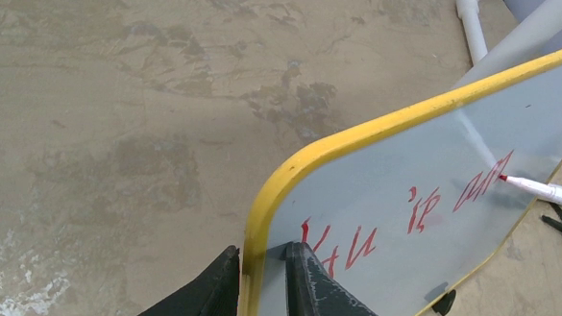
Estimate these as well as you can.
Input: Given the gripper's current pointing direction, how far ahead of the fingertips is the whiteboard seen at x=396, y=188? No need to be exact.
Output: around 4cm
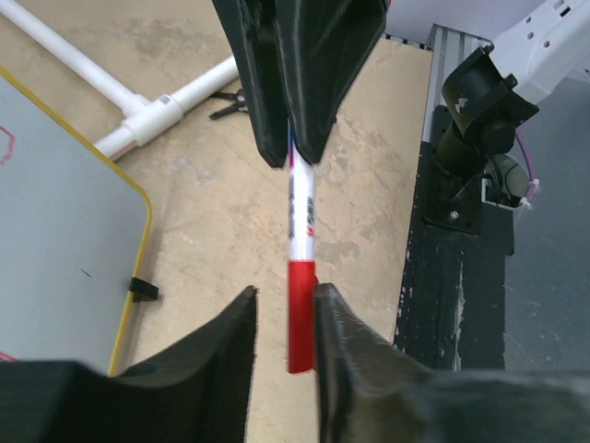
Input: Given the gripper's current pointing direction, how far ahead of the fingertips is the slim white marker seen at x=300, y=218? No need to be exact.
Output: around 2cm
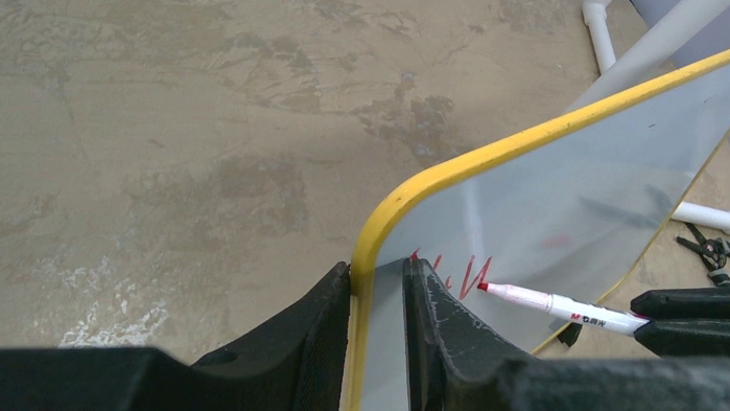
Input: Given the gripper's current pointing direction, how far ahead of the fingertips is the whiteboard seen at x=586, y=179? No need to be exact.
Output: around 7cm
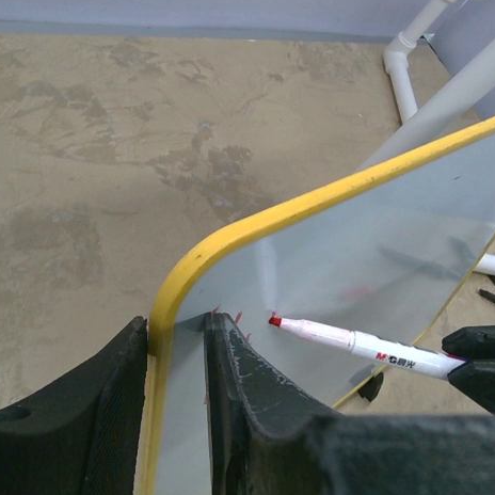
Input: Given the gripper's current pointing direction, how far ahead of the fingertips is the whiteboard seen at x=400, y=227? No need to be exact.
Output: around 7cm
